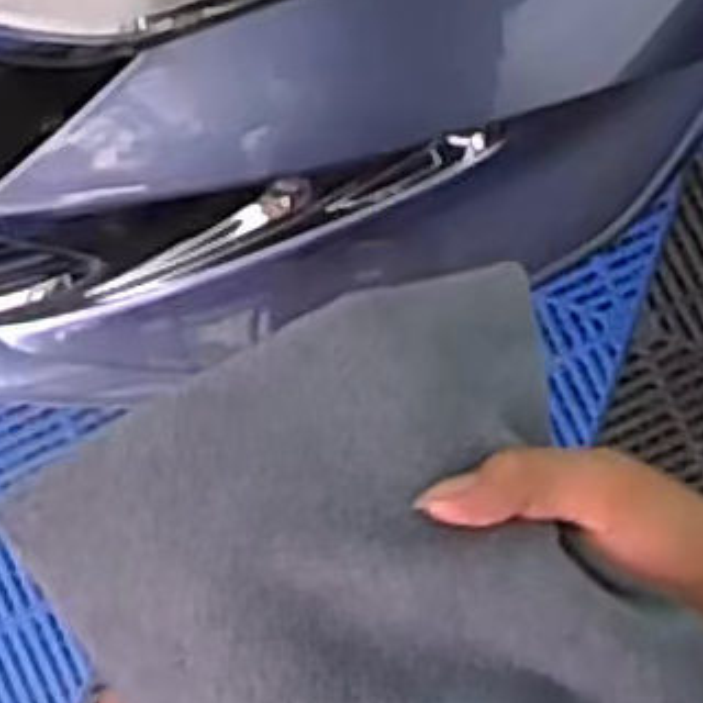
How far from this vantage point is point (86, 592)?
0.460 meters

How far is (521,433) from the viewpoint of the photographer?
1.436 feet

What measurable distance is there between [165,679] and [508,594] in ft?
0.386

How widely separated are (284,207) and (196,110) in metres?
0.177

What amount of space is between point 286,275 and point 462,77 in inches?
14.44

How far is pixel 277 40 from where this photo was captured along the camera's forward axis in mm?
1005

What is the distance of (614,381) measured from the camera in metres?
1.400

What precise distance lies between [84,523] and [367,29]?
23.34 inches

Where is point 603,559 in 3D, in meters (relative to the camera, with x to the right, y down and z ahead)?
(0.076, 0.063, 0.422)

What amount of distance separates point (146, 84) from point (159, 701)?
2.063 feet

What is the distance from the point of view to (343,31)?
0.985 m

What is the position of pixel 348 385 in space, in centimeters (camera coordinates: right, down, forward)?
(-0.1, 1.1, 43.2)

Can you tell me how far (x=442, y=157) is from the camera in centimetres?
87.5

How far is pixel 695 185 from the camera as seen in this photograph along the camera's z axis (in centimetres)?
141.6

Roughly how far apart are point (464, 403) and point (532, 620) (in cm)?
6.9

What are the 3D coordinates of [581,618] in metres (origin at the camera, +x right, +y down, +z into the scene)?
(0.067, 0.078, 0.409)

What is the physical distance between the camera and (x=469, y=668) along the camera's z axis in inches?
16.72

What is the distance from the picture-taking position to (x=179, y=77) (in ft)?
3.313
